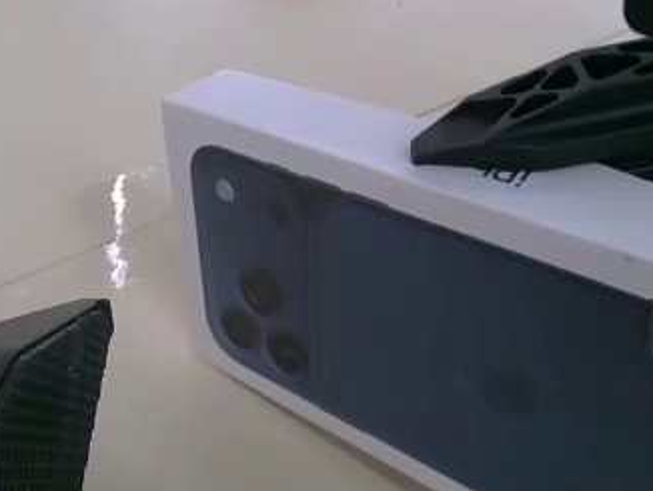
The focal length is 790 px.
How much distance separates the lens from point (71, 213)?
314 millimetres

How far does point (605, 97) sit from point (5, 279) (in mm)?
213

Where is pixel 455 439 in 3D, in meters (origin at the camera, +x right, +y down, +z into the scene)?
(0.031, 0.047, 0.189)

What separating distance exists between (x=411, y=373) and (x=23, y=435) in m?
0.127

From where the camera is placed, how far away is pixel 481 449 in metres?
0.183

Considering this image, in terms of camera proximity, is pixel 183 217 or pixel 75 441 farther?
pixel 183 217

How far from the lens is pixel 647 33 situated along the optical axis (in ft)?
0.744

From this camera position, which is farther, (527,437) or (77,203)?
(77,203)

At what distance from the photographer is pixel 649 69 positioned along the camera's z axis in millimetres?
168

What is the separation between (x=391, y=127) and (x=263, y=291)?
60 millimetres

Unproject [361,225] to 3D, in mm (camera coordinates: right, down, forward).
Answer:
(8, -5, 184)

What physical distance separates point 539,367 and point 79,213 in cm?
21.5

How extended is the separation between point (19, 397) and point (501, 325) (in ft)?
0.361

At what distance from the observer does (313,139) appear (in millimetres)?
186

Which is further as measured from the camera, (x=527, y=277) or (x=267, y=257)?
(x=267, y=257)

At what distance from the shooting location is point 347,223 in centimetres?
18.7

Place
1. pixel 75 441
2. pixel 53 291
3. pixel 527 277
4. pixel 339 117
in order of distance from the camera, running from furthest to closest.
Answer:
pixel 53 291 > pixel 339 117 > pixel 527 277 > pixel 75 441

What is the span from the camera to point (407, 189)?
0.171m

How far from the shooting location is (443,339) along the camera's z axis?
17.4 centimetres

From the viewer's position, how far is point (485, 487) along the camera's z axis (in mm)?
192

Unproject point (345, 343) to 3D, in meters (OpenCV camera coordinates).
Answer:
(0.005, 0.026, 0.205)

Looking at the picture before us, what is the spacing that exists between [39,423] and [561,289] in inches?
4.12

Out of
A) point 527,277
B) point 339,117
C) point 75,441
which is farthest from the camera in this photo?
point 339,117
